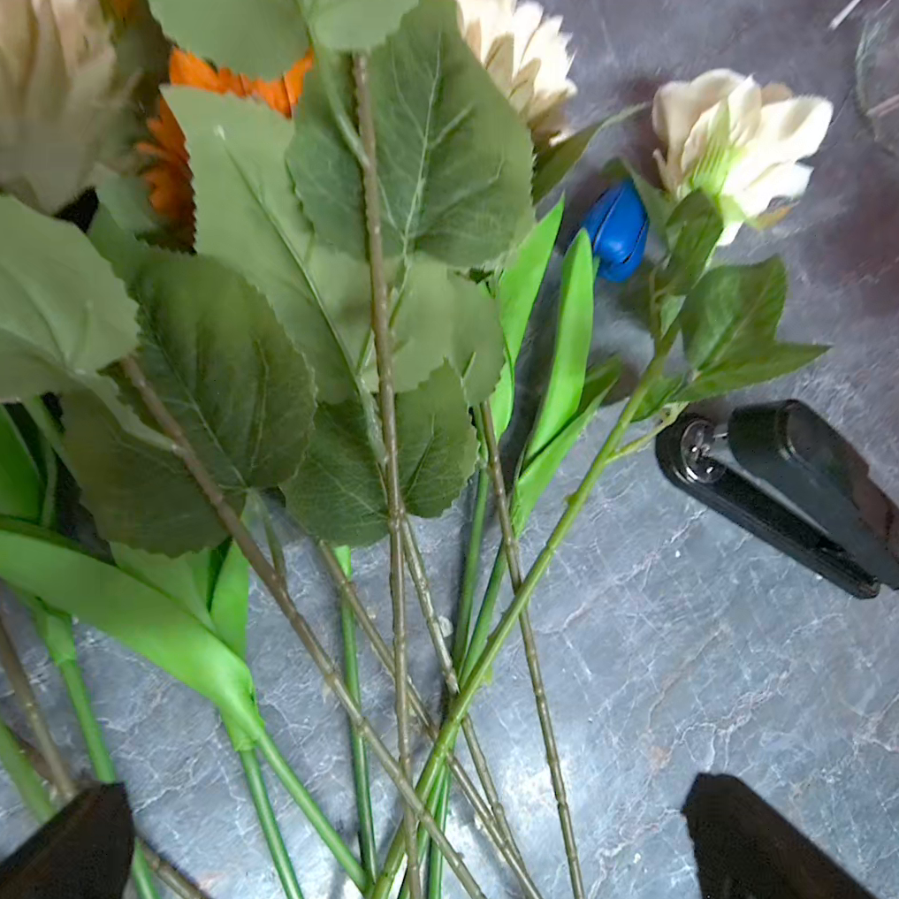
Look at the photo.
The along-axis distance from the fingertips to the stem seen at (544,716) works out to 0.098m.
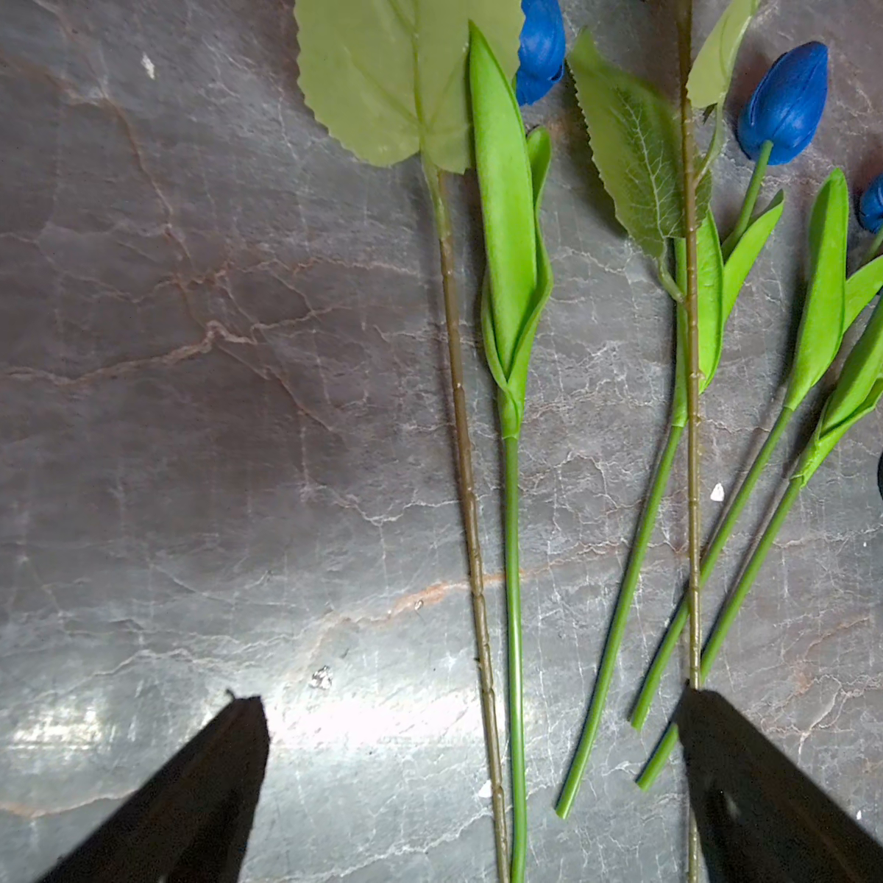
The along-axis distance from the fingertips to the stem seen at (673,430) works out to 0.134m.
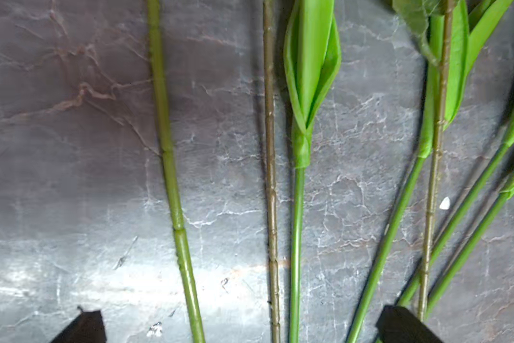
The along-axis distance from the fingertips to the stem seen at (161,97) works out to 0.074m.
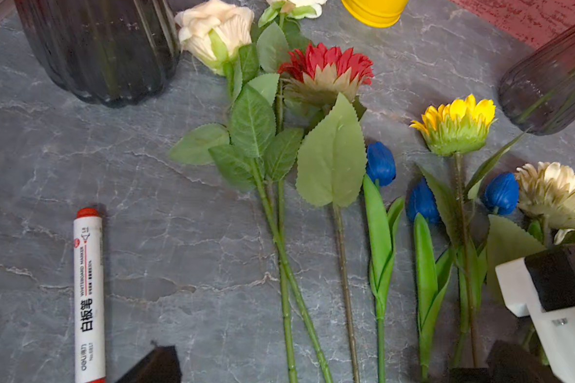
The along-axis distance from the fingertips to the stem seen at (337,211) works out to 0.200m.
